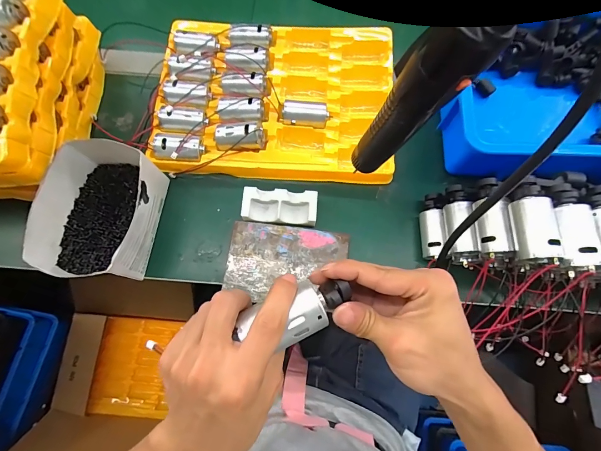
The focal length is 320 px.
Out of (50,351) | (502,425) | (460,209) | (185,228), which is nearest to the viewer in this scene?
(502,425)

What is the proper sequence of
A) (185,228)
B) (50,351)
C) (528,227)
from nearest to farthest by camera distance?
(528,227) → (185,228) → (50,351)

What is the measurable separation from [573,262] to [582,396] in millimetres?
725

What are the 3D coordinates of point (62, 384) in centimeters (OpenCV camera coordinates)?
(-63.3, 42.3, 84.4)

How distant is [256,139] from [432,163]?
244 millimetres

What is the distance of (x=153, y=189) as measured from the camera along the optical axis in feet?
1.237

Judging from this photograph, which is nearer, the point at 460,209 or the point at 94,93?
the point at 460,209

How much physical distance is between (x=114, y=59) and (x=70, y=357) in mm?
795

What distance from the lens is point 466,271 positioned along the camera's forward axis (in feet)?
1.280

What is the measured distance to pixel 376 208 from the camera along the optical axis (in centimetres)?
42.8

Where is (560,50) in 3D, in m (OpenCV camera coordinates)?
(0.361, -0.243, 0.441)

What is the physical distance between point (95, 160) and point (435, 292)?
423 millimetres

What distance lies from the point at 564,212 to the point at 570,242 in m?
0.030

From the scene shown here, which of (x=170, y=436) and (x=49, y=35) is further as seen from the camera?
(x=49, y=35)

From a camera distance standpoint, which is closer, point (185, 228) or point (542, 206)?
point (542, 206)

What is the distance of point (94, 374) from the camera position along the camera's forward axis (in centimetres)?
84.0

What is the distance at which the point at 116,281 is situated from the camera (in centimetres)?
85.2

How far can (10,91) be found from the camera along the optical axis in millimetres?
319

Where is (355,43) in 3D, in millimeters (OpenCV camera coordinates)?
(80, -264, 460)

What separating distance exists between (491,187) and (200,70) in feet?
1.317

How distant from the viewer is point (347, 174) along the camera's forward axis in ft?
1.375

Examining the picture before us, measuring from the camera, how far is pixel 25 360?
2.572 feet

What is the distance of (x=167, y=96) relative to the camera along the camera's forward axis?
432 millimetres
